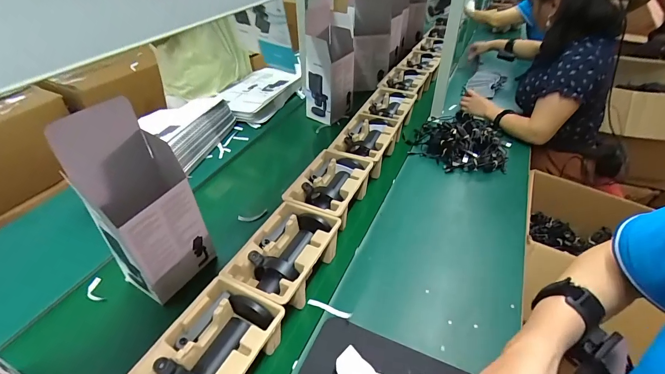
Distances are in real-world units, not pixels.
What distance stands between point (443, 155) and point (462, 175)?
0.092m

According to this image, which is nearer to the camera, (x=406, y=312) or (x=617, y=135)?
(x=406, y=312)

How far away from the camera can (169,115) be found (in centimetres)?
116.2

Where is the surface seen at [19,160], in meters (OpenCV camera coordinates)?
(-1.126, -0.096, 1.210)

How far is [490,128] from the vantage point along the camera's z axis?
116.5 centimetres

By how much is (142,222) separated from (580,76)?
117.4 cm

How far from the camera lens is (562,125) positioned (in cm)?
107.3

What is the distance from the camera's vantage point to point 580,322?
0.318m

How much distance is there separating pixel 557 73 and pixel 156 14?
1080 millimetres

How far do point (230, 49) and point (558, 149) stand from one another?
1.266 meters

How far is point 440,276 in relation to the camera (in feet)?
2.399

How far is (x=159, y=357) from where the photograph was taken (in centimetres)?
50.4

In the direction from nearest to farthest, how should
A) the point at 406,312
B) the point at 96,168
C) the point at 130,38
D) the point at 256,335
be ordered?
the point at 256,335, the point at 96,168, the point at 406,312, the point at 130,38

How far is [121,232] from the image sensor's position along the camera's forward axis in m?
0.537

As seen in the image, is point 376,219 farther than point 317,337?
Yes

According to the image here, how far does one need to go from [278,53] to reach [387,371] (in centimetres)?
117.2

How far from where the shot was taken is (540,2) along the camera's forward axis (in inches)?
41.65

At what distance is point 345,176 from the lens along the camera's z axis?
882 mm

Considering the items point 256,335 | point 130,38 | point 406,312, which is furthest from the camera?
point 130,38

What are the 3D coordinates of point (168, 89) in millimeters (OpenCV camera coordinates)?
(-653, -391, 1340)

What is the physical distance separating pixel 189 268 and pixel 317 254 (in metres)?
0.298

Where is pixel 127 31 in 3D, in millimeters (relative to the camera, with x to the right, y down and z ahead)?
(-438, -333, 719)
